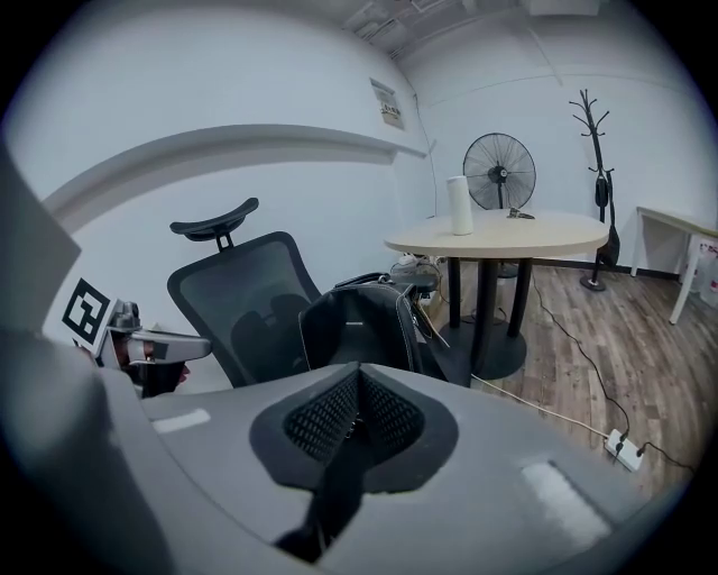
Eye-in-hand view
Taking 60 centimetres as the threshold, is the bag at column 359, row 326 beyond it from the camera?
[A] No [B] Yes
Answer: A
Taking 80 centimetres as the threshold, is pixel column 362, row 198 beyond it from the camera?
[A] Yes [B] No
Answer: A
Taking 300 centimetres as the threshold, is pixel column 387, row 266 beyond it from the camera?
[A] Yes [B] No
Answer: B
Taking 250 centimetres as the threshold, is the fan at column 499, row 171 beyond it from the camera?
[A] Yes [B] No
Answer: B
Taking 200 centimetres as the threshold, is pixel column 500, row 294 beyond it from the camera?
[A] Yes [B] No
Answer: B
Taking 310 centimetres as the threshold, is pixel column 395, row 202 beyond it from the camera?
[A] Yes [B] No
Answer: B
